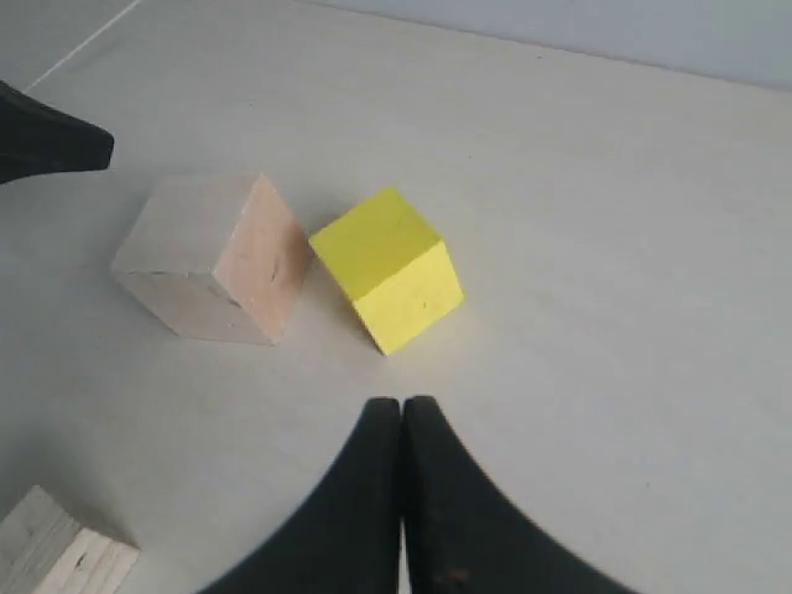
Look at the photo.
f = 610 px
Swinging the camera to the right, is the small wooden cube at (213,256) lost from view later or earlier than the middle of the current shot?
Earlier
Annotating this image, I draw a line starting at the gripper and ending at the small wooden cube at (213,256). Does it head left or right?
Left
